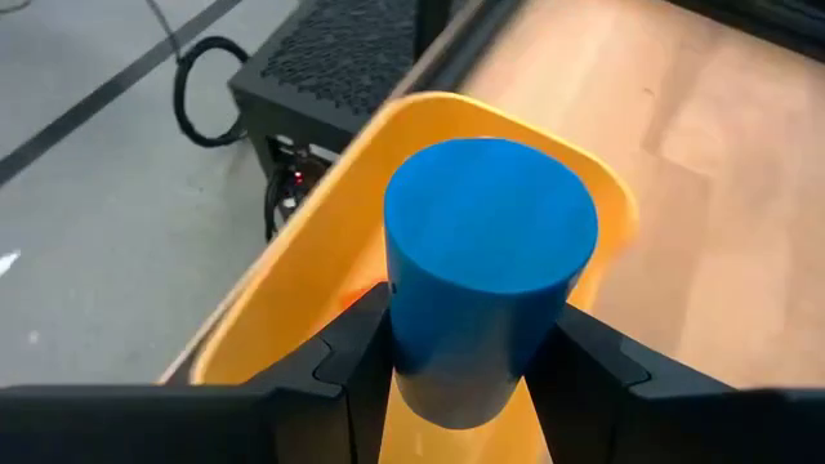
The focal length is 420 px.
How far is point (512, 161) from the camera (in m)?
0.061
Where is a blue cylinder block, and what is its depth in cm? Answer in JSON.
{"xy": [490, 270], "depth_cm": 5.4}
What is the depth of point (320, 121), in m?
0.553
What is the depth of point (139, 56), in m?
1.282
